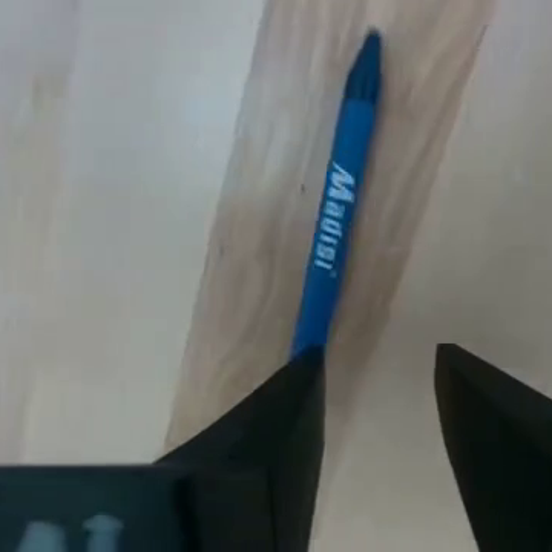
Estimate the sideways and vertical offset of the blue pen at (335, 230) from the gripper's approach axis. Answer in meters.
Left by 0.01 m and up by 0.03 m
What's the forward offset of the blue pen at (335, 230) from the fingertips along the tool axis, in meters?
0.01 m
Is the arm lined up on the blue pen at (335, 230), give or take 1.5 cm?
No
